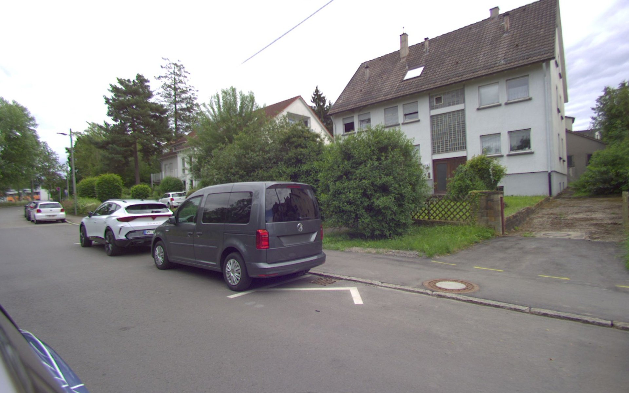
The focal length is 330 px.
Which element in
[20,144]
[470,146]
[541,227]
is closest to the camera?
[541,227]

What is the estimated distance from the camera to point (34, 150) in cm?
6228

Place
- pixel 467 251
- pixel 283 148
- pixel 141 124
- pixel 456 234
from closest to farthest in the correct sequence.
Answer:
pixel 467 251
pixel 456 234
pixel 283 148
pixel 141 124

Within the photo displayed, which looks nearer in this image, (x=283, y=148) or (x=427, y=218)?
(x=427, y=218)

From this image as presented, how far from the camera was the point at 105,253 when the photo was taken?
28.2 ft

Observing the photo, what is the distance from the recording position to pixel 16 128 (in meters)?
56.5

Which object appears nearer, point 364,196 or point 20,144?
point 364,196

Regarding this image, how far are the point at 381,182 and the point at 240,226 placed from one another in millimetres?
5402

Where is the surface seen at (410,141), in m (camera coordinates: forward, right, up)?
(9.95, 3.07, 1.59)

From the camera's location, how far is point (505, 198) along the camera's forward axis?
387 inches

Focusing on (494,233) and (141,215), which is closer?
(141,215)

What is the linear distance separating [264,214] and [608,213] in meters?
12.3

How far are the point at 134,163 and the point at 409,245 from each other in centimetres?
5084

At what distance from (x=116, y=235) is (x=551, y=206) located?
15.8 meters

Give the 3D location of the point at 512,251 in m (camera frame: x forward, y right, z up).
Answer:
(7.18, 4.46, -1.20)

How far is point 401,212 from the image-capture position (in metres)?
9.25

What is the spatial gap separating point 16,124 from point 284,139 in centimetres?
6466

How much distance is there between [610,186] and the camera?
1565cm

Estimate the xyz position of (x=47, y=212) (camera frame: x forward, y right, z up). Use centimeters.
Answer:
(2193, -1762, -113)

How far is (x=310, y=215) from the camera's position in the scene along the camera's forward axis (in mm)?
5627

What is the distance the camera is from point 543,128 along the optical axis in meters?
17.0

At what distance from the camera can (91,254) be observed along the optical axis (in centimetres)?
862

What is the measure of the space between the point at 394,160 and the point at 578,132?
27.8m
